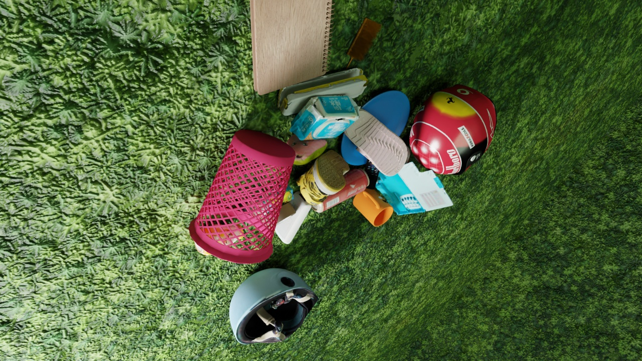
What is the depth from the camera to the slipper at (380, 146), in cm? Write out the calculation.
Opposite edges: (353, 123), (403, 166)
Real span across the view ≈ 16.2 cm
Span in pixels = sqrt((403 - 353)^2 + (166 - 123)^2) = 66 px
Focal length ≈ 460 px
Distance from the camera = focal length * real span / span in pixels = 460 * 16.2 / 66 = 112.9 cm
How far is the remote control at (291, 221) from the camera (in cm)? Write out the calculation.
Opposite edges: (302, 197), (279, 238)
Real span across the view ≈ 12.0 cm
Span in pixels = sqrt((302 - 279)^2 + (238 - 197)^2) = 47 px
Distance from the camera = focal length * real span / span in pixels = 460 * 12.0 / 47 = 117.4 cm
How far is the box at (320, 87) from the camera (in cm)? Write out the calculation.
Opposite edges: (278, 103), (367, 79)
Real span across the view ≈ 19.5 cm
Span in pixels = sqrt((367 - 278)^2 + (103 - 79)^2) = 92 px
Distance from the camera = focal length * real span / span in pixels = 460 * 19.5 / 92 = 97.5 cm
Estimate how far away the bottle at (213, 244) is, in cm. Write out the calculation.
Opposite edges: (190, 224), (242, 256)
Real span across the view ≈ 14.0 cm
Span in pixels = sqrt((242 - 190)^2 + (256 - 224)^2) = 61 px
Distance from the camera = focal length * real span / span in pixels = 460 * 14.0 / 61 = 105.6 cm
